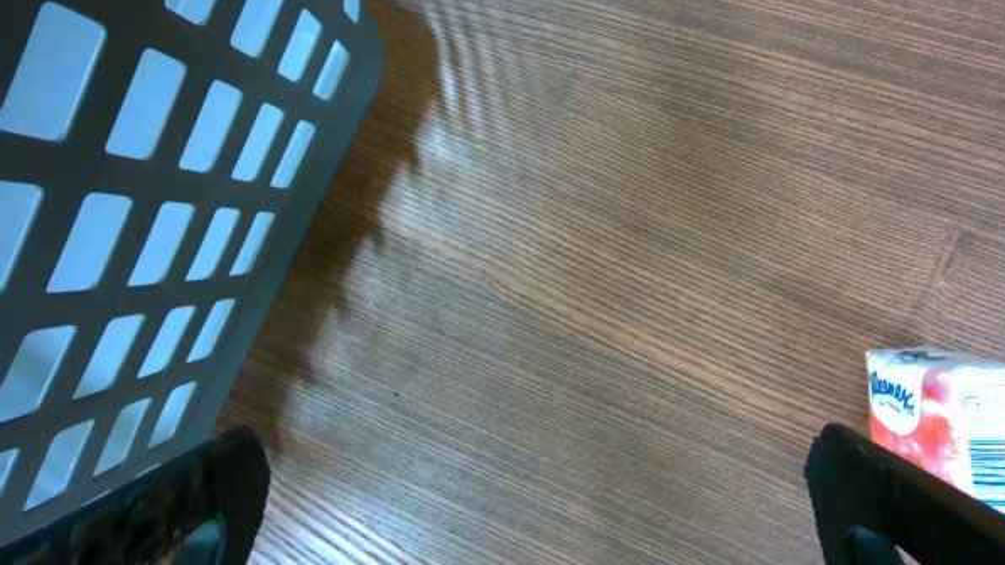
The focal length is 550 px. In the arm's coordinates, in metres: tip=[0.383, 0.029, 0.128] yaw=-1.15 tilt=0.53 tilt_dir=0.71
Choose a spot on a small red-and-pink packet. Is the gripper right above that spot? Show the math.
Small red-and-pink packet: at (956, 403)
Spot straight below the gripper: (594, 359)
Offset right in the image ≈ 0.113 m
Offset up in the image ≈ -0.005 m
Image right, in the arm's axes = (cos(yaw), sin(yaw)) = (cos(-1.15), sin(-1.15)) = (0.408, -0.913)
Image up, in the arm's axes = (-sin(yaw), cos(yaw)) = (0.913, 0.408)
Move = offset right * image right + offset up * image up = 0.113 * (0.408, -0.913) + (-0.005) * (0.913, 0.408) = (0.042, -0.105) m
Goal = tip + move = (0.383, 0.029) + (0.042, -0.105) = (0.425, -0.076) m
Distance to move = sqrt(0.042^2 + (-0.105)^2) = 0.113 m
Lined up (within 0.02 m)? 0.113 >= 0.02, so no
